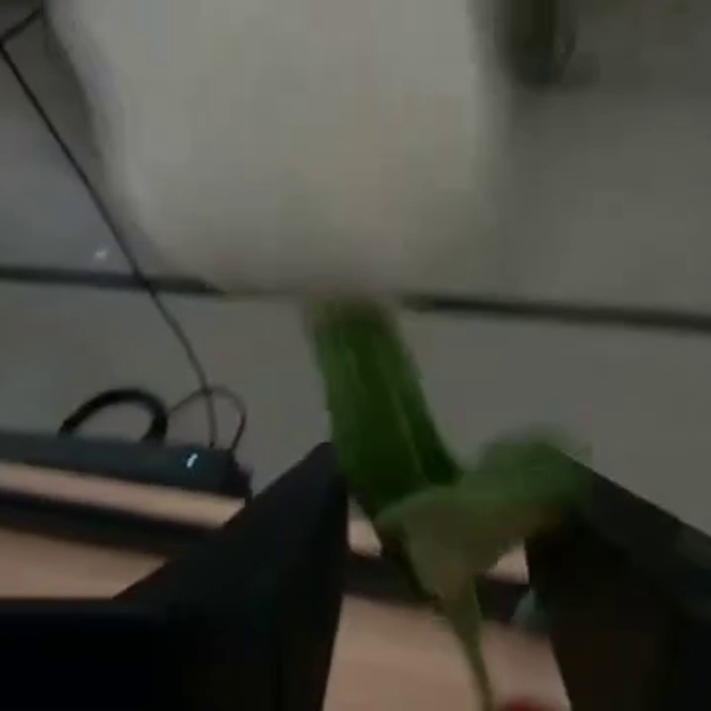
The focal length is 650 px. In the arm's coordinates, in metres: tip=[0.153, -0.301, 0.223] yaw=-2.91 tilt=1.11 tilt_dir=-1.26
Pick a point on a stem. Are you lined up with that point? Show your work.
Stem: at (382, 427)
Where the gripper would land if it went straight down: (437, 469)
Gap right in the image ~ -0.007 m
Gap up in the image ~ -0.011 m (as if seen from straight overhead; perspective puts the point's pixel above the landing spot)
Image right, in the arm's axes = (cos(yaw), sin(yaw)) = (cos(-2.91), sin(-2.91)) = (-0.973, -0.230)
Image up, in the arm's axes = (-sin(yaw), cos(yaw)) = (0.230, -0.973)
Move = gap right * image right + gap up * image up = -0.007 * (-0.973, -0.230) + (-0.011) * (0.230, -0.973) = (0.004, 0.012) m
Target = tip + move = (0.153, -0.301) + (0.004, 0.012) = (0.157, -0.289) m
Length of the move = sqrt(0.004**2 + 0.012**2) = 0.013 m
Lined up (within 0.02 m)? 0.013 < 0.02, so yes
